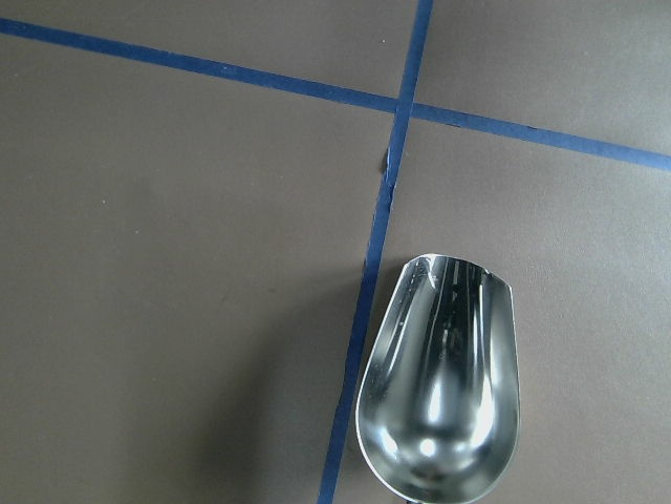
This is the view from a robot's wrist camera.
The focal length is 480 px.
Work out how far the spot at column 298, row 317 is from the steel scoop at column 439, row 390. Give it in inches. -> 4.0 in
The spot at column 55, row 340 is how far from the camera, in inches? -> 12.5 in
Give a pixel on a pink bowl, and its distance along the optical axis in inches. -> pink bowl not found
